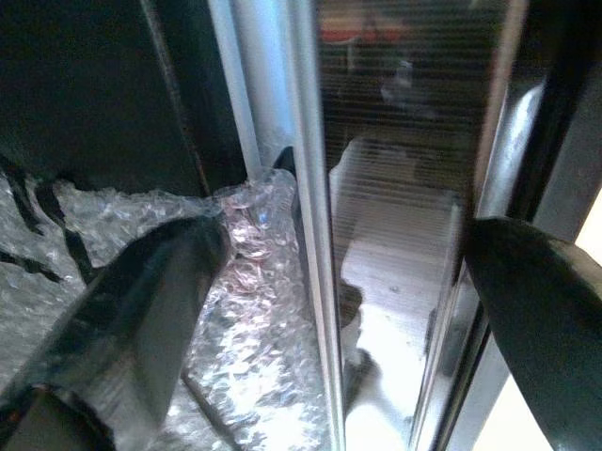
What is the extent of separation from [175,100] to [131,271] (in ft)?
0.15

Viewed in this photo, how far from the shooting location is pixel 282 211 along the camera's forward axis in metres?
0.10

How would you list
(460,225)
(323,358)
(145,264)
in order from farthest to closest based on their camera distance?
(323,358)
(460,225)
(145,264)

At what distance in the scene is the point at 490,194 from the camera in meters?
0.09

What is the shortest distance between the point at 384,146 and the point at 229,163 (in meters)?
0.04

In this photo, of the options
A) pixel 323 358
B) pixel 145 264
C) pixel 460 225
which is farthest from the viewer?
pixel 323 358

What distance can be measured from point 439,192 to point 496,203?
20 millimetres

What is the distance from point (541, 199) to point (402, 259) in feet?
0.12

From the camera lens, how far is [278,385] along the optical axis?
6.01 inches

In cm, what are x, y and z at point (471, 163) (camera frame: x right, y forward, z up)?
(3.6, 8.0, 1.2)

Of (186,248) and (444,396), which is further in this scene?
(444,396)

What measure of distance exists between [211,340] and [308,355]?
0.04 metres

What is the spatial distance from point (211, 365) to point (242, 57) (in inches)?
4.19

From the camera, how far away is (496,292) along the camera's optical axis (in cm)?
8.3

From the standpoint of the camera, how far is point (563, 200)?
0.284 ft

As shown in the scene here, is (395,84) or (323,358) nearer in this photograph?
(395,84)

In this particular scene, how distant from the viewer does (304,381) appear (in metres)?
0.15

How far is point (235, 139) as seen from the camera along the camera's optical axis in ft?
0.32

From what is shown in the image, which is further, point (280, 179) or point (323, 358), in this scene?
point (323, 358)

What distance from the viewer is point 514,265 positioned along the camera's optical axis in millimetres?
76

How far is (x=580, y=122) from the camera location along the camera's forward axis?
2.91 inches

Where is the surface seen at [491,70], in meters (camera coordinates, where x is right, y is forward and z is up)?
(0.034, 0.067, 0.027)

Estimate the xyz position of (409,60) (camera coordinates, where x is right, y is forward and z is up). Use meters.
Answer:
(0.020, 0.070, 0.030)
